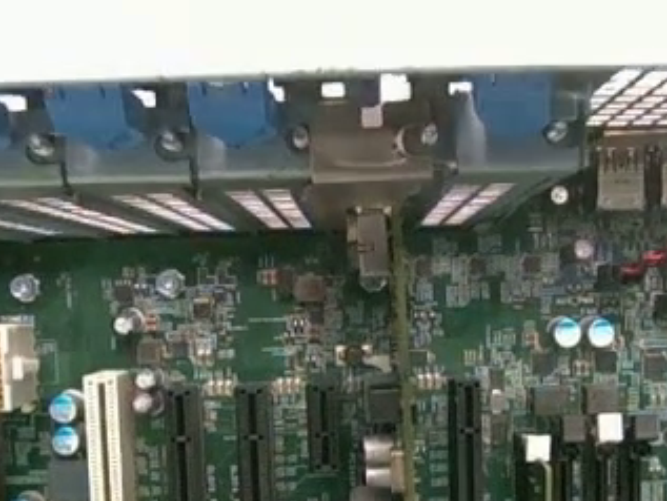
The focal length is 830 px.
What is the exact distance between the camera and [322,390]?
0.761 ft

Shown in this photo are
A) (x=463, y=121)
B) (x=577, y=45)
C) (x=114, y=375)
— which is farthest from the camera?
(x=114, y=375)

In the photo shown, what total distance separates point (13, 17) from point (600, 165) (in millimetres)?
169

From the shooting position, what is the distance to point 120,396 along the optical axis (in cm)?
23.0

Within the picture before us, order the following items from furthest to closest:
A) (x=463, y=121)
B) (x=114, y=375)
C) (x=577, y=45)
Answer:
(x=114, y=375) > (x=463, y=121) > (x=577, y=45)

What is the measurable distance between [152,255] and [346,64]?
0.162 metres

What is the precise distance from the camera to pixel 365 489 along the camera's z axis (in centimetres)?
18.6

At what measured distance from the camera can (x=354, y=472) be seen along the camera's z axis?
237 mm

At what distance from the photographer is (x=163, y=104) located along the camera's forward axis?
0.437 ft

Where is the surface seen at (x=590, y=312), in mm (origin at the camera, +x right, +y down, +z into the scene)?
(75, 18, 238)

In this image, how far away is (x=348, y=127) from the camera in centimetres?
13.2

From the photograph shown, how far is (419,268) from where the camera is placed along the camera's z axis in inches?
9.51

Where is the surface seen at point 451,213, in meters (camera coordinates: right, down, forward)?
(0.029, -0.009, 0.201)

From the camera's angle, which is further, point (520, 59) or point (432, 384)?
point (432, 384)

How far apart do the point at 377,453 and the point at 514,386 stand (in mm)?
73

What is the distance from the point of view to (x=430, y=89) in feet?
0.437

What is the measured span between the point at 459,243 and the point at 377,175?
0.115 metres

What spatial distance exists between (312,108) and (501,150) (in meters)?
0.030

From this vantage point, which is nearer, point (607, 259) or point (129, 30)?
point (129, 30)

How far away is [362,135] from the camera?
0.132 metres

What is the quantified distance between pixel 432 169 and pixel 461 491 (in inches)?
5.21

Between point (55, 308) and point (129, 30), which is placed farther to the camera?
point (55, 308)

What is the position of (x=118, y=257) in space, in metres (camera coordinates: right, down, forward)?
(-0.061, 0.003, 0.245)
